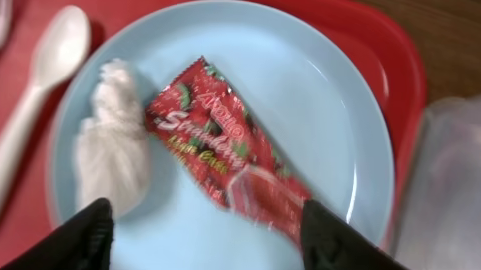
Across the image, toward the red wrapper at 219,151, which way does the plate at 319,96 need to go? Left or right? left
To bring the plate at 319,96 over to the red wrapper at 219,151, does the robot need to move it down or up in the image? down
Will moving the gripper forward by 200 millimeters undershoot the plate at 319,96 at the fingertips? Nope
